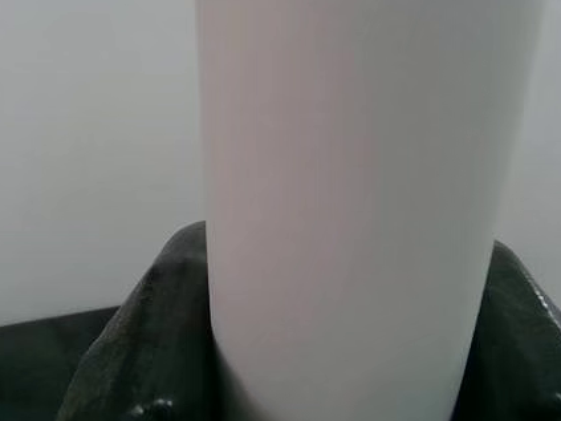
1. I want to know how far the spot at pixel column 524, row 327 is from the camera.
6.1 cm
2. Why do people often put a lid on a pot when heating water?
A lid keeps heat in, so the water boils sooner.
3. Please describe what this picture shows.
A smooth, pale, rounded object that narrows toward the bottom fills the middle of the view between two dark gripper fingers, with a plain light surface behind it.
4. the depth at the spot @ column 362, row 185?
5.2 cm
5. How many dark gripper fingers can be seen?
There are two dark gripper fingers in view.
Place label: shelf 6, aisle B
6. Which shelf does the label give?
Shelf 6
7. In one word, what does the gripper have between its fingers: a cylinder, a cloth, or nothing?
Cylinder
